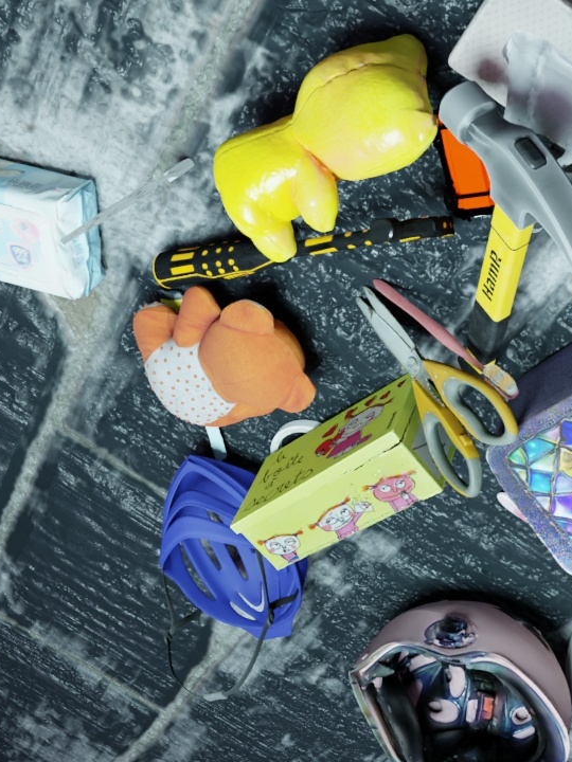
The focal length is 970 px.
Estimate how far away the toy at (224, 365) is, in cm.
95.7
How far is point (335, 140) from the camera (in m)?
0.712
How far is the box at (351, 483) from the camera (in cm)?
96.2
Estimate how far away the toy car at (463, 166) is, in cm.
78.0
